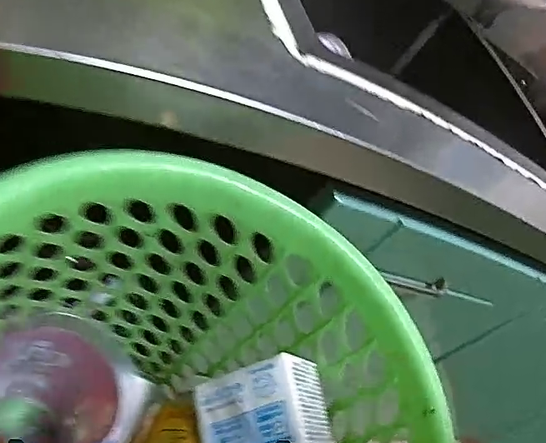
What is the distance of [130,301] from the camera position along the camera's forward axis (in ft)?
0.995

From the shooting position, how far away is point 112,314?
12.10 inches

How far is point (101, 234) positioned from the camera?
0.805 ft

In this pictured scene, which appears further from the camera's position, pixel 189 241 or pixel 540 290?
pixel 540 290

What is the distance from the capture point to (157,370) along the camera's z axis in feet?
1.193

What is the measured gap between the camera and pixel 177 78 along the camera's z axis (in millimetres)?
240

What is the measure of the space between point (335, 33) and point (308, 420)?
0.642 m

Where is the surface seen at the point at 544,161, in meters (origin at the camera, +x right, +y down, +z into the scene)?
(0.335, -0.086, 0.568)

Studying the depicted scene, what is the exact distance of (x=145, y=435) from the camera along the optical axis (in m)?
0.284

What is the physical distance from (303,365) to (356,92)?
17.5 centimetres

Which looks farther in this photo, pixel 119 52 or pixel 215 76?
pixel 215 76

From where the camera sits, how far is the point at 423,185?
329 millimetres

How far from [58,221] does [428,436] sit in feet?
0.698

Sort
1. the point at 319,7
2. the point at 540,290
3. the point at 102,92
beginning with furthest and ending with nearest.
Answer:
the point at 319,7 → the point at 540,290 → the point at 102,92

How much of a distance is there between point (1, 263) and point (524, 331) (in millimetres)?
593

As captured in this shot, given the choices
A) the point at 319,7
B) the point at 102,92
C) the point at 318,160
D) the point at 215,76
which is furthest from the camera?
the point at 319,7

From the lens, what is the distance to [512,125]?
621mm

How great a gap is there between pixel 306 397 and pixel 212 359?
0.096m

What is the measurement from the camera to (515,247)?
412mm

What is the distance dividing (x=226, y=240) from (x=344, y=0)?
57.3cm

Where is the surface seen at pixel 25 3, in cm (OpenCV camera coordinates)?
(-11.5, -11.6, 22.3)

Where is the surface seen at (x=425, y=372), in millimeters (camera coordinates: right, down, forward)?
(83, 75, 256)

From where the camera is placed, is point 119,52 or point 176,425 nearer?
point 119,52
